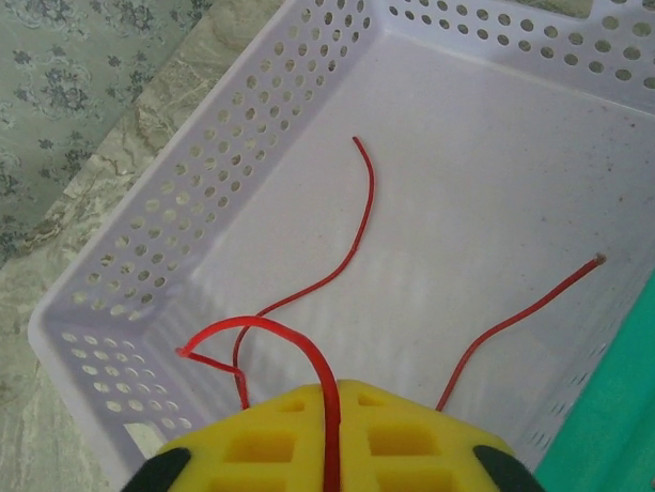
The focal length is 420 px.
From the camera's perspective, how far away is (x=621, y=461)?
113 mm

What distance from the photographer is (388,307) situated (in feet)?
0.83

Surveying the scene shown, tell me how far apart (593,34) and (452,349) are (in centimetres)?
18.7

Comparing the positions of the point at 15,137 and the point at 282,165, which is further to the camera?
the point at 15,137

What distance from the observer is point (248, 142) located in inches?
11.78

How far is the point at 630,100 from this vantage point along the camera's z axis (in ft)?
0.79

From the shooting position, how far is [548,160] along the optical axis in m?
0.25

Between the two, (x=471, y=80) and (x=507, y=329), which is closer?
(x=507, y=329)

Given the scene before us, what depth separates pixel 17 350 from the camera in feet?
1.18

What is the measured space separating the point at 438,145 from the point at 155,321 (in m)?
0.24

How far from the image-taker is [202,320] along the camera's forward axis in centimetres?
29.9

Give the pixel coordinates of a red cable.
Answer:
(256, 321)

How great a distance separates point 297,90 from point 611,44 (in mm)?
193

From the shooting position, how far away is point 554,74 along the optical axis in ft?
0.86

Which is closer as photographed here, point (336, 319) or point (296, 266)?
point (336, 319)

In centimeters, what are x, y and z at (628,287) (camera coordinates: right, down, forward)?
(15.4, 2.1, 21.2)

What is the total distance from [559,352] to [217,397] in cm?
20.5

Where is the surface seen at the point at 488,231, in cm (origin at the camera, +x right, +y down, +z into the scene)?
(9.7, -0.9, 24.9)
